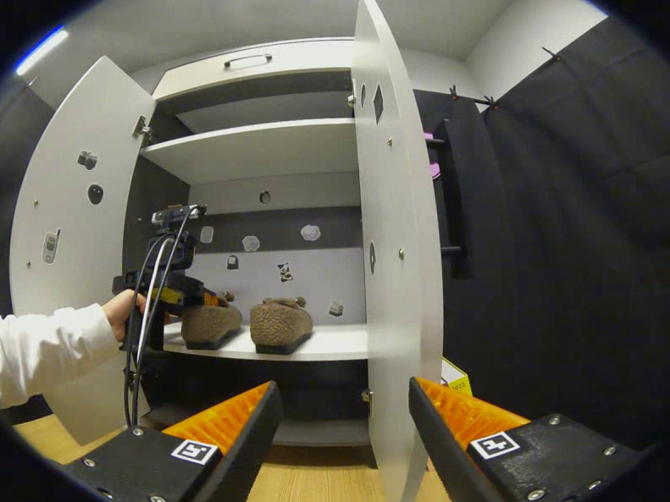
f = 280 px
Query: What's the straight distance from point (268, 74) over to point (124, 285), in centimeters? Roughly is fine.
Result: 58 cm
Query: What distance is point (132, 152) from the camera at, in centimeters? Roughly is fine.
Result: 45 cm
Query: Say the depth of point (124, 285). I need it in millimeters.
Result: 327 mm
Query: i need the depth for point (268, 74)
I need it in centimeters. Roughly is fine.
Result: 49 cm
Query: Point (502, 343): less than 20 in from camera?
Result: no
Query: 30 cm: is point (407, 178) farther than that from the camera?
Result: no
